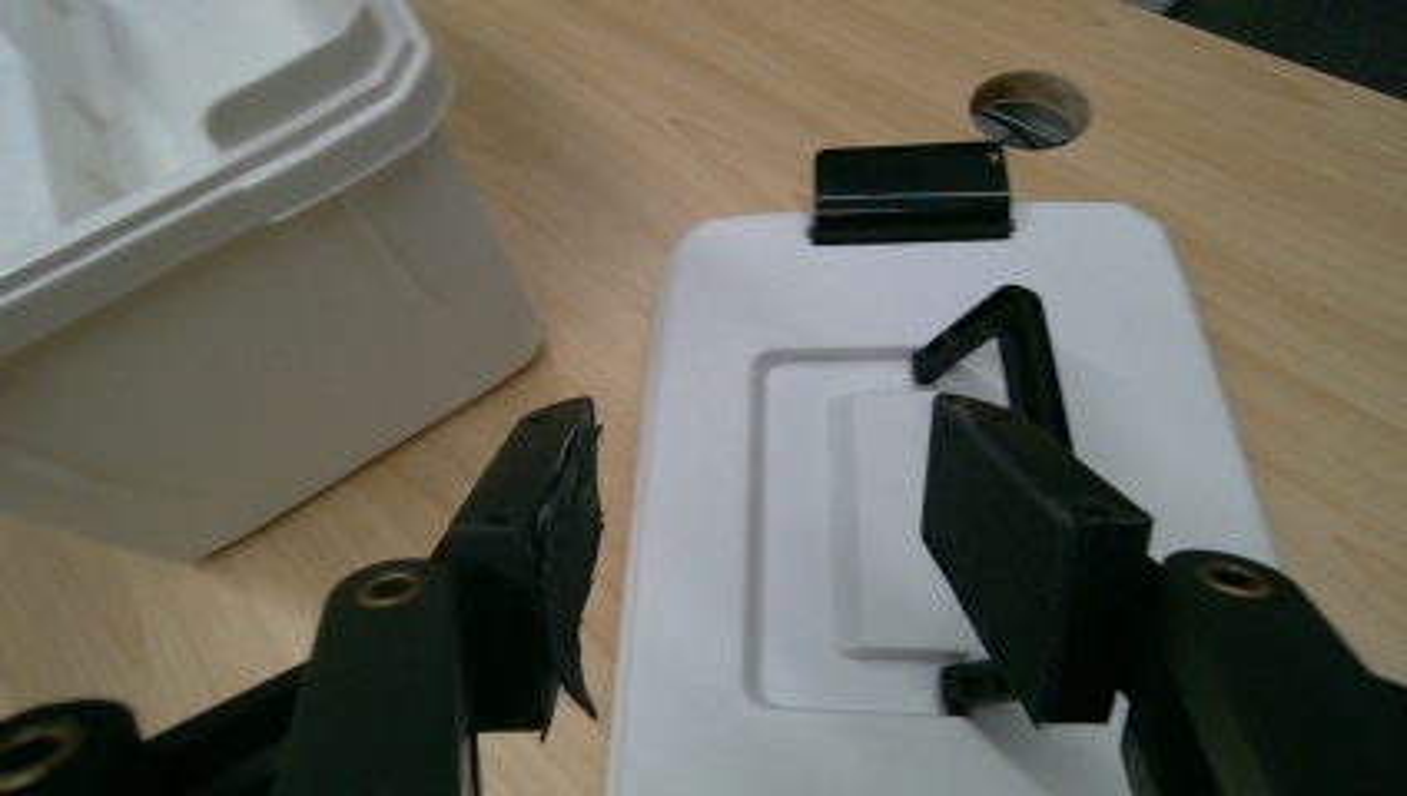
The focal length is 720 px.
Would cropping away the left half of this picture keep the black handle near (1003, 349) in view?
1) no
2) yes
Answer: 2
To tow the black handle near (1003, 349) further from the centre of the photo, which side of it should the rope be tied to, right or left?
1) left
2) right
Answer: 2
